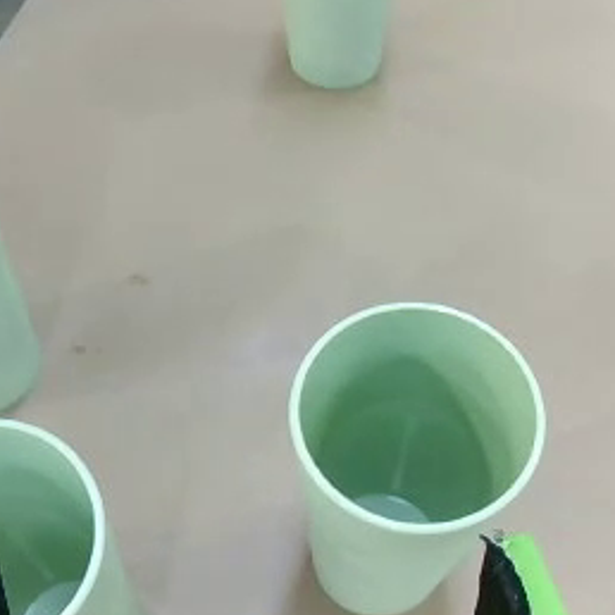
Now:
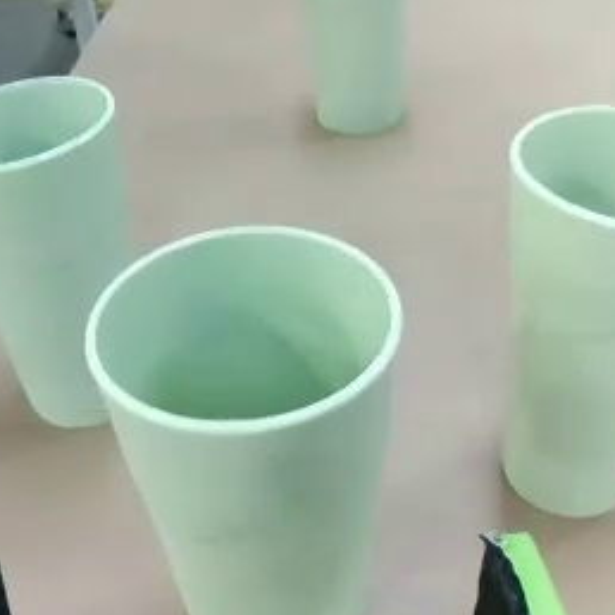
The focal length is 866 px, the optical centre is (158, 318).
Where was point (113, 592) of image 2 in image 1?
out of view
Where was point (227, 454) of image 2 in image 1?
out of view
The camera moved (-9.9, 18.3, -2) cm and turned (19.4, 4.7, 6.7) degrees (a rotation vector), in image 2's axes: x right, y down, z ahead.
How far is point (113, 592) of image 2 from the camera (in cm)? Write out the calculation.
Match in image 1: out of view, so can't triangulate
Depth ≈ 36.5 cm
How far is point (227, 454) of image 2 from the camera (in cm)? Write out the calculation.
Match in image 1: out of view, so can't triangulate
Depth ≈ 21.4 cm
